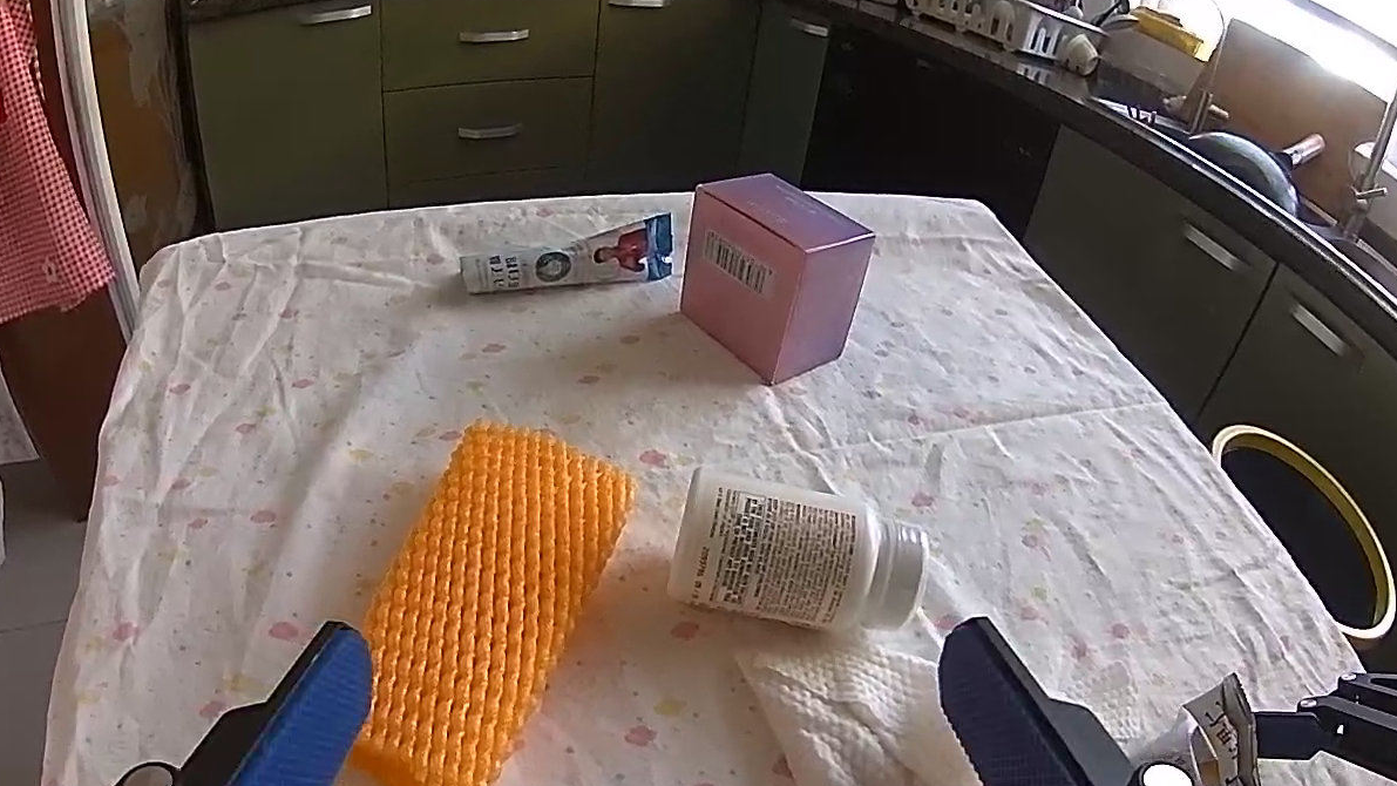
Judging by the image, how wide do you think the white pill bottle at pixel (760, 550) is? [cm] 4.4 cm
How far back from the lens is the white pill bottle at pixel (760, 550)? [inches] 8.8 in
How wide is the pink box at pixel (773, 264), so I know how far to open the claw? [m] 0.091 m
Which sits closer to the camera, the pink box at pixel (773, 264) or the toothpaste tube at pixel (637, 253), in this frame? The pink box
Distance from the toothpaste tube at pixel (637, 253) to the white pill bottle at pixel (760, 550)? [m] 0.233 m
